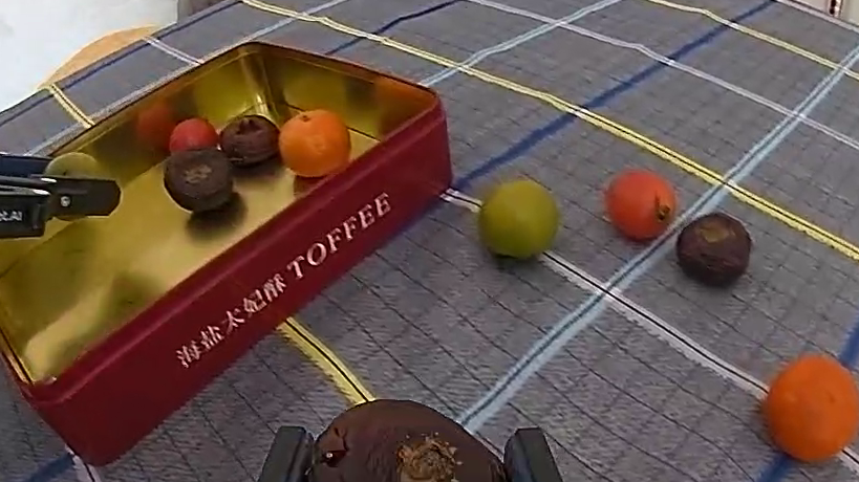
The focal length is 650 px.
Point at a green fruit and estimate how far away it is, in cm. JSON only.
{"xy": [519, 220], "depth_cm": 27.3}
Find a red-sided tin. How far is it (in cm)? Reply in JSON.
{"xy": [267, 283], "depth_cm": 26.6}
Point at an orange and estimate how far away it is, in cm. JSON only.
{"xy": [813, 409], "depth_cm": 18.7}
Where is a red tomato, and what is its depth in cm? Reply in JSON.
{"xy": [637, 201], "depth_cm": 27.9}
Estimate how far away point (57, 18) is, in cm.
144.9
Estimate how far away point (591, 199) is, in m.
0.32
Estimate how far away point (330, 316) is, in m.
0.28
